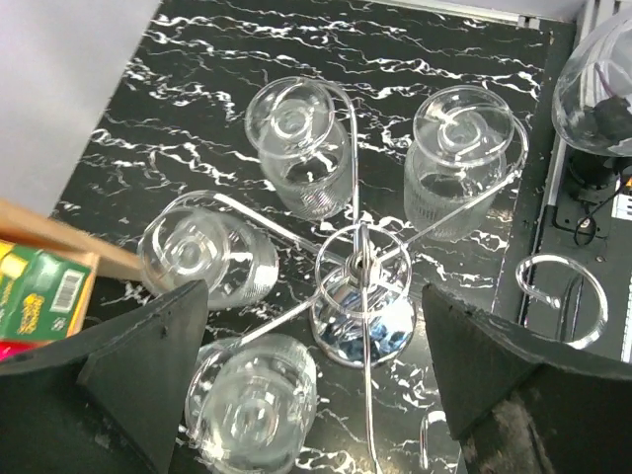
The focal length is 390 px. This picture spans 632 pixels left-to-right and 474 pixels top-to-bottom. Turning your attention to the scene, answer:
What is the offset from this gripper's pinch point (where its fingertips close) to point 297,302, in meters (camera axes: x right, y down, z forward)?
(-0.026, 0.070, 0.403)

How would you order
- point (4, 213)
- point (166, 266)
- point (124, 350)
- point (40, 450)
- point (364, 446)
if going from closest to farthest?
1. point (40, 450)
2. point (124, 350)
3. point (166, 266)
4. point (4, 213)
5. point (364, 446)

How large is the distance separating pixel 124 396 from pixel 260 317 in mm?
475

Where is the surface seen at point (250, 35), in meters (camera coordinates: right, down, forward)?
(-0.121, -0.372, 0.691)

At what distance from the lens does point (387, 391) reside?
50.7 cm

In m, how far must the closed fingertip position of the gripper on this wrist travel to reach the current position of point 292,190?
0.137

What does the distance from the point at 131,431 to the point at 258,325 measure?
1.542ft

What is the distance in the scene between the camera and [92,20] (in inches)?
24.13

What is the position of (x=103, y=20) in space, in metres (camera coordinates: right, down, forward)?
(-0.355, -0.365, 0.631)

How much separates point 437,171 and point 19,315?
32.7 cm

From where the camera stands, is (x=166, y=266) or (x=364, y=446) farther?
(x=364, y=446)

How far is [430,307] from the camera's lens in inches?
5.44

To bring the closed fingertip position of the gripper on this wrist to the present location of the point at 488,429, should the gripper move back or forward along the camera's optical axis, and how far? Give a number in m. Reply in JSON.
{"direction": "back", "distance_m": 0.058}

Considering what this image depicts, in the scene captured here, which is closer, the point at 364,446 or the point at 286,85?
the point at 286,85

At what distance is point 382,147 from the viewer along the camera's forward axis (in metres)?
0.603

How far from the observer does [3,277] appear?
29.8cm

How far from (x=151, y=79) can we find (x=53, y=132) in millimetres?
189

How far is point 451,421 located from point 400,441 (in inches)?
16.96

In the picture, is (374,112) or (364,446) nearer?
(364,446)

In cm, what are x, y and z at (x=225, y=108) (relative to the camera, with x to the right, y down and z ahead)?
(-15.7, -22.6, 65.5)

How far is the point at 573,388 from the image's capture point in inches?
2.41

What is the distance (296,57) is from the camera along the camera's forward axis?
26.23 inches

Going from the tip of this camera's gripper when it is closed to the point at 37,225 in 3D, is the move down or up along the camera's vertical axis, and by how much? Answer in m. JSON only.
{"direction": "up", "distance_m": 0.031}

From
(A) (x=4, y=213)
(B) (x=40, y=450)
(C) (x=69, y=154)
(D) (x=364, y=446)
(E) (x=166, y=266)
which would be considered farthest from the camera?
(C) (x=69, y=154)

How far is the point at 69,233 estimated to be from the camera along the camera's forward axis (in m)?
0.340

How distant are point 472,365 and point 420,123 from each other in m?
0.169

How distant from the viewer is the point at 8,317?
0.952ft
